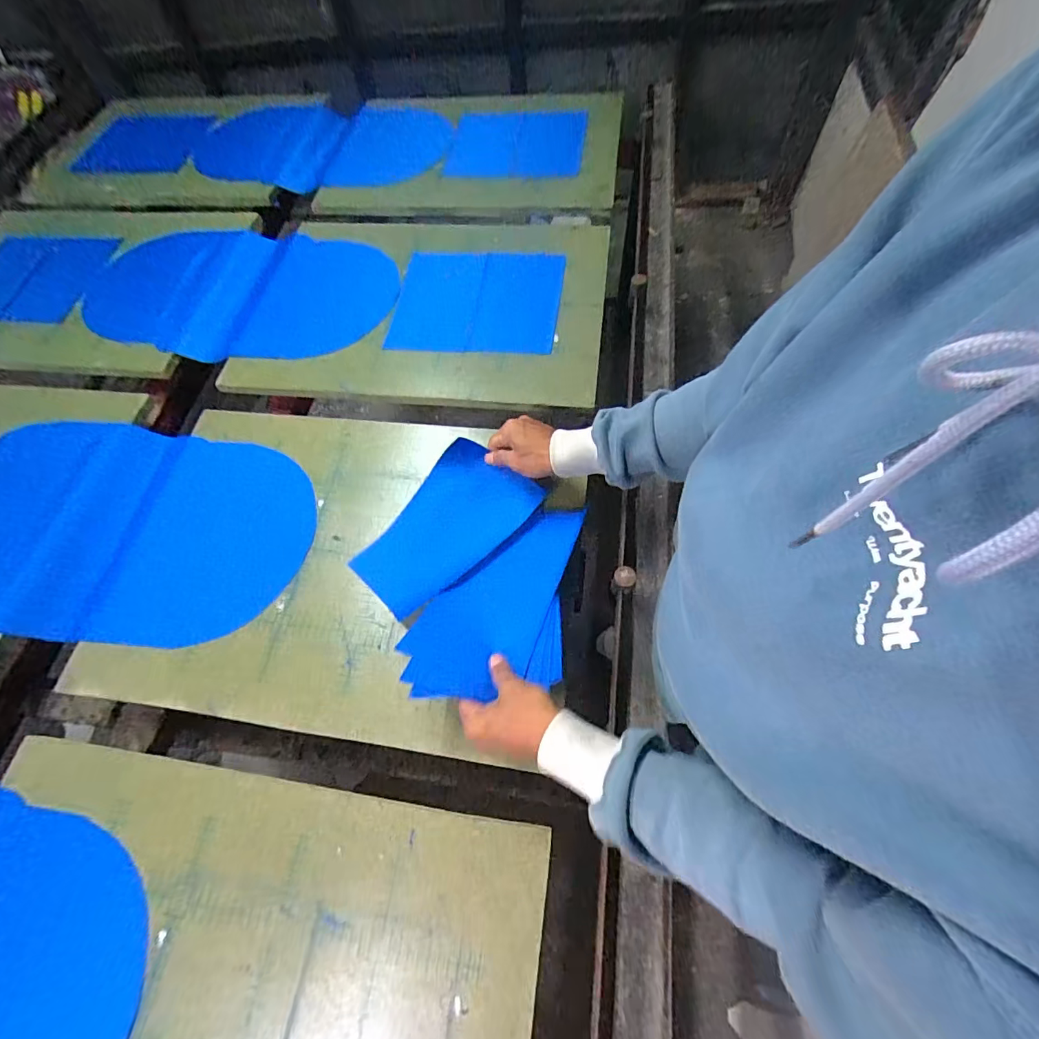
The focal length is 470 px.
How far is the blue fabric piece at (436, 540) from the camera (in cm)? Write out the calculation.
Edges: (534, 481), (396, 619)
Actual size ≈ 25.8 cm
Apparent size = √((534 - 396)² + (619 - 481)²) = 195 px
Distance = focal length × actual size / apparent size = 470 × 25.8 / 195 = 62.2 cm
